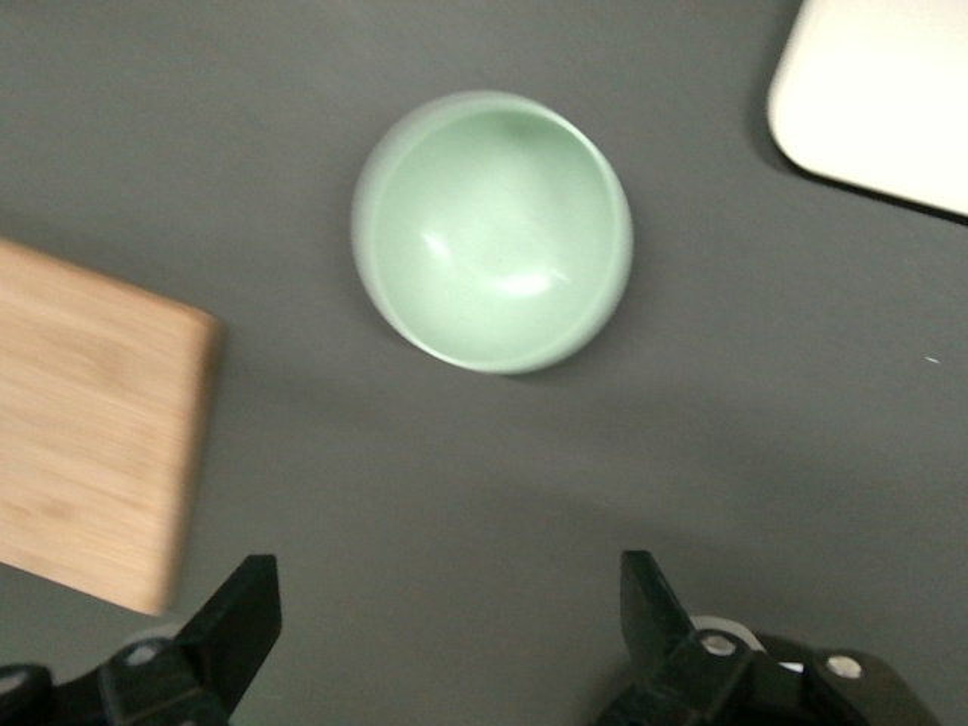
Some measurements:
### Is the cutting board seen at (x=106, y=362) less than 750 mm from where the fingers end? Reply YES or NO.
YES

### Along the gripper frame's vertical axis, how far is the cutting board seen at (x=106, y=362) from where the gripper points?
up 47 mm

